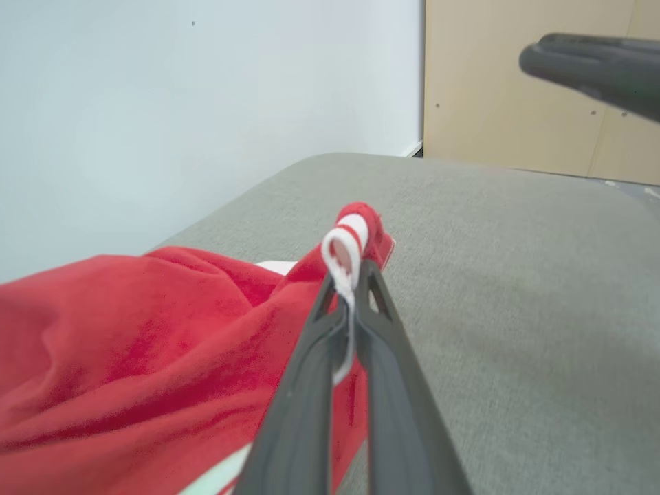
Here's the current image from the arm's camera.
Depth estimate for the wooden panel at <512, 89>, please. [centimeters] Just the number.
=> 102.4
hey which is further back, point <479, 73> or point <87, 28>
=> point <479, 73>
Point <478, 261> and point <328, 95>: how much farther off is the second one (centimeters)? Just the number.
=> 48.1
